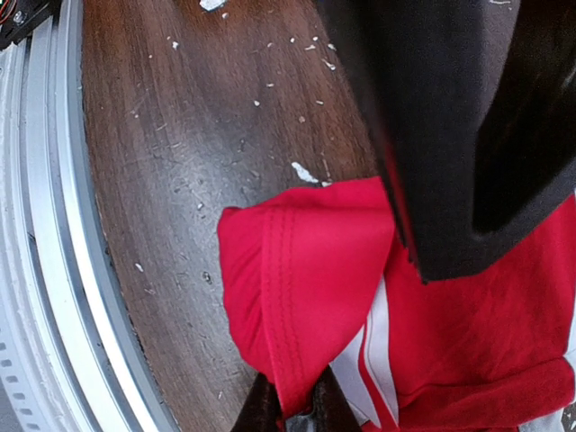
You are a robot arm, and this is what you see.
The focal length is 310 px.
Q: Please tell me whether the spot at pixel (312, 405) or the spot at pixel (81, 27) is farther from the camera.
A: the spot at pixel (81, 27)
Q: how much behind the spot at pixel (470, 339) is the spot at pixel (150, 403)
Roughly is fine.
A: 3 cm
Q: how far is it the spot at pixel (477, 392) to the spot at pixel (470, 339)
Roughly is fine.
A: 2 cm
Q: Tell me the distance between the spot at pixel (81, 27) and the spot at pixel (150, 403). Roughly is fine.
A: 22 cm
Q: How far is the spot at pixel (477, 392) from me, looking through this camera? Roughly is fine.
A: 8 cm
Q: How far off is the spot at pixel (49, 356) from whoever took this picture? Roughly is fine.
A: 12 cm
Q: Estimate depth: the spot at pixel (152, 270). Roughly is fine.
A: 12 cm
